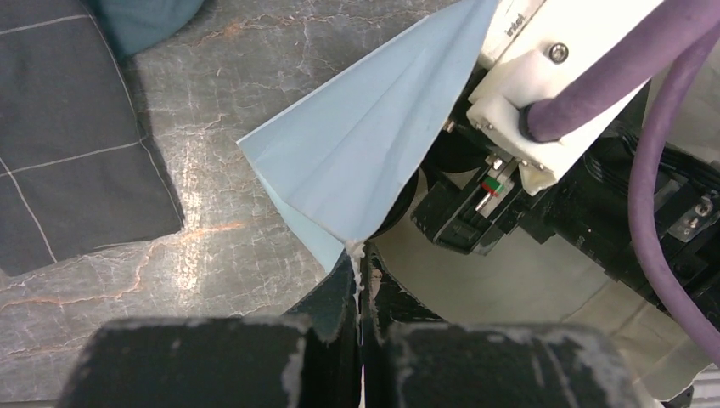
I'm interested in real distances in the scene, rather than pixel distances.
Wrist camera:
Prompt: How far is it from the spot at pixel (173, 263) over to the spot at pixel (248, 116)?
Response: around 0.144m

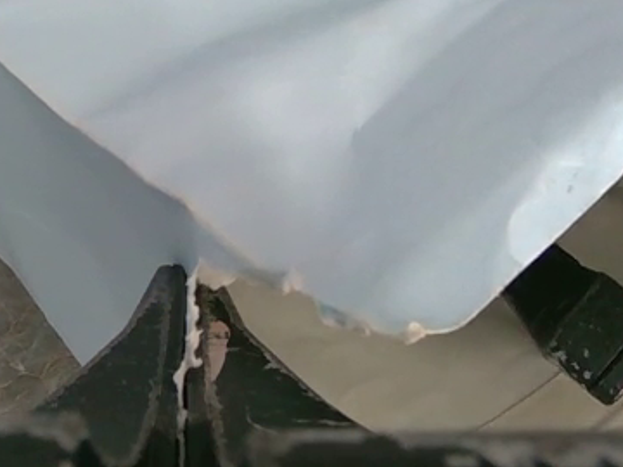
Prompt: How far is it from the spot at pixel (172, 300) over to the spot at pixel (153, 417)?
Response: around 0.045m

